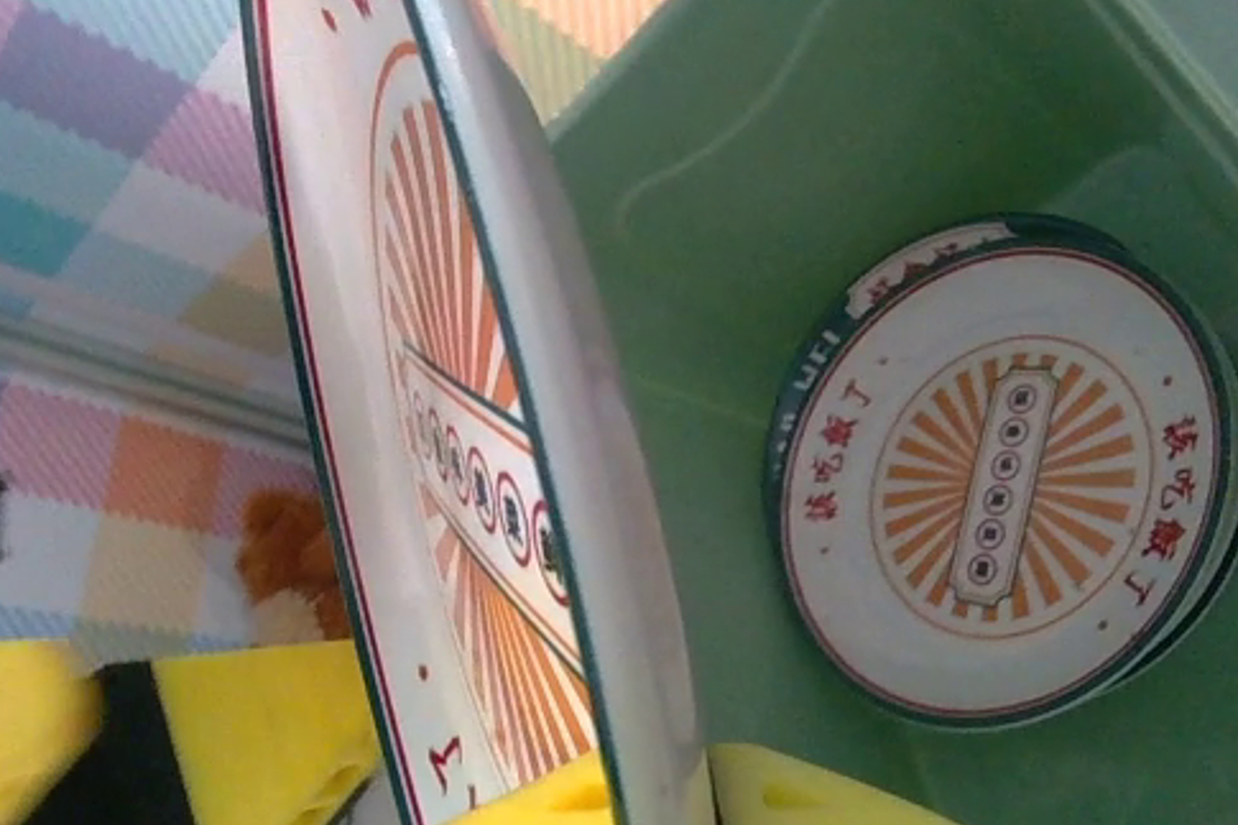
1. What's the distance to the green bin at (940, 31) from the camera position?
Somewhere near 35.5 centimetres.
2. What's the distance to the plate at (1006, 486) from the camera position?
Somewhere near 35.5 centimetres.
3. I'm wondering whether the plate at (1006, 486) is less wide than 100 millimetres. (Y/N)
N.
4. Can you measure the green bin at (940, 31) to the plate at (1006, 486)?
16.3 centimetres
